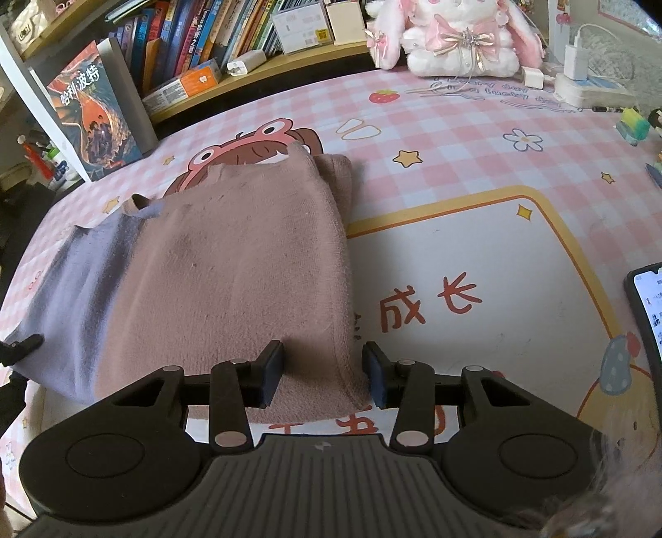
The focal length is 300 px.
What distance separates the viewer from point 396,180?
23.7 centimetres

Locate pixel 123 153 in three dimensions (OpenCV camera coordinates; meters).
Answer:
(-0.329, -0.205, 0.412)

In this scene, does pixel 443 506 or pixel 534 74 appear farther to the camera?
pixel 534 74

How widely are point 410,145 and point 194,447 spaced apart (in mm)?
280

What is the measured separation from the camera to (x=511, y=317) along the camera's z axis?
0.154 m

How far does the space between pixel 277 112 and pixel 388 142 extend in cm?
18.0

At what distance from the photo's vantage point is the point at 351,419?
5.27 inches

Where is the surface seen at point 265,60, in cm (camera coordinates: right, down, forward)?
(-9.2, -36.6, 42.7)

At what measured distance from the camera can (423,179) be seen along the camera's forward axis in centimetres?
23.1

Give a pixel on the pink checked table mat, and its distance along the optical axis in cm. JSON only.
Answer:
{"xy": [455, 137], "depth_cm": 25.3}

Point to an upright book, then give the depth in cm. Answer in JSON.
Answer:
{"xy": [95, 120], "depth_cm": 36.8}

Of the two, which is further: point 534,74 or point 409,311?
point 534,74

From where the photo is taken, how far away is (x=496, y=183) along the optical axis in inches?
8.27

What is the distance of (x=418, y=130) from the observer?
271 millimetres

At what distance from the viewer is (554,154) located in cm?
21.3

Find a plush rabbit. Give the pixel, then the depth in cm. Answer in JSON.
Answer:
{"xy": [459, 37], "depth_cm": 26.8}

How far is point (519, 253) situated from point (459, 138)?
138 millimetres

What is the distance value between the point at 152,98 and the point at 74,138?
172 millimetres

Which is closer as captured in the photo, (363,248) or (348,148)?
(363,248)

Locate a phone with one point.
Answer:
(648, 306)

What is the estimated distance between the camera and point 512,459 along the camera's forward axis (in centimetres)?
4.4
